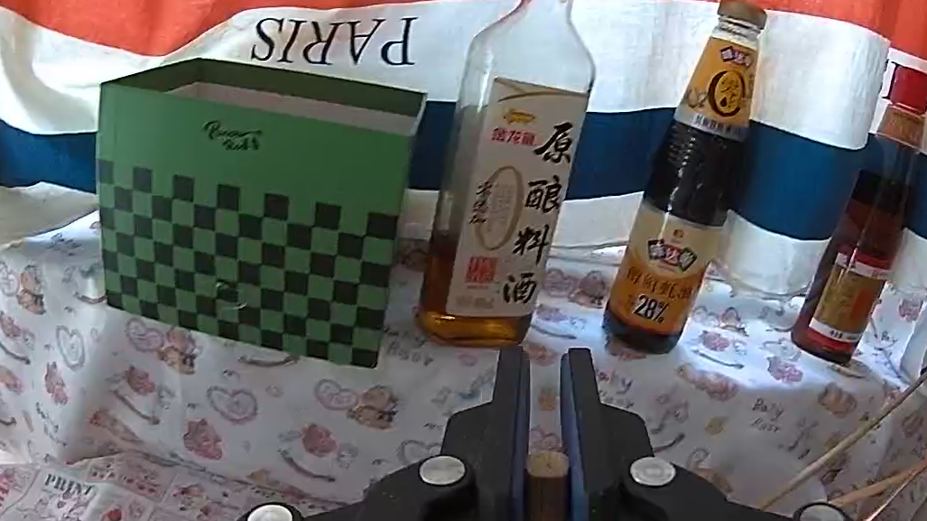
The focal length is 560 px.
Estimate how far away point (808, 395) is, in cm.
37.2
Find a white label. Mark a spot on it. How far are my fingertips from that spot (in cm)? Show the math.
Where the fingertips would meet: at (535, 364), depth ≈ 13.1 cm
White label: at (527, 135), depth ≈ 29.2 cm
Ahead = object depth - fingertip depth = 29.2 - 13.1 = 16.1 cm
Right of the fingertips ≈ -0.5 cm
Down from the fingertips ≈ -7.9 cm
Distance = √(ahead² + right² + down²) = √(16.1² + (-0.5)² + (-7.9)²) = 17.9 cm
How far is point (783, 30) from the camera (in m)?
0.319
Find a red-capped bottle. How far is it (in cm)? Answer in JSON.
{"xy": [857, 257], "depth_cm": 39.3}
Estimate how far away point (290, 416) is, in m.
0.313
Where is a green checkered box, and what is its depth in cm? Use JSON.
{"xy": [251, 192], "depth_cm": 24.1}
